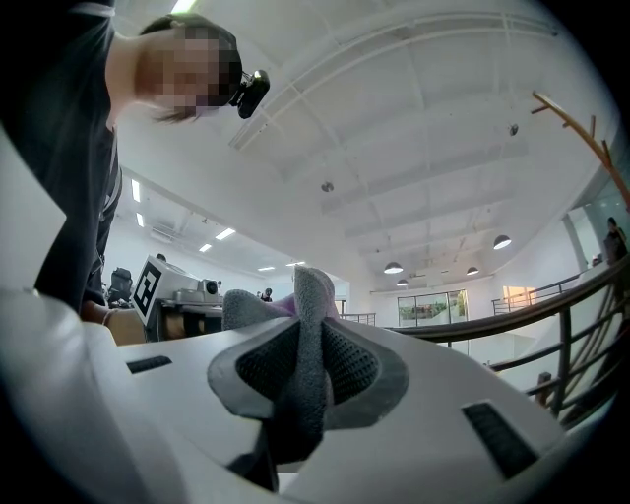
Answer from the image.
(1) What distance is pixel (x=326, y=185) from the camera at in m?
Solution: ~2.23m
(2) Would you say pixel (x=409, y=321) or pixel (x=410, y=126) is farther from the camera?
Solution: Pixel (x=409, y=321)
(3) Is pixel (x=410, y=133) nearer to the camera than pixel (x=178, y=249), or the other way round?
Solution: Pixel (x=410, y=133)
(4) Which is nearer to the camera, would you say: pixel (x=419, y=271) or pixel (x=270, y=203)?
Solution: Pixel (x=270, y=203)
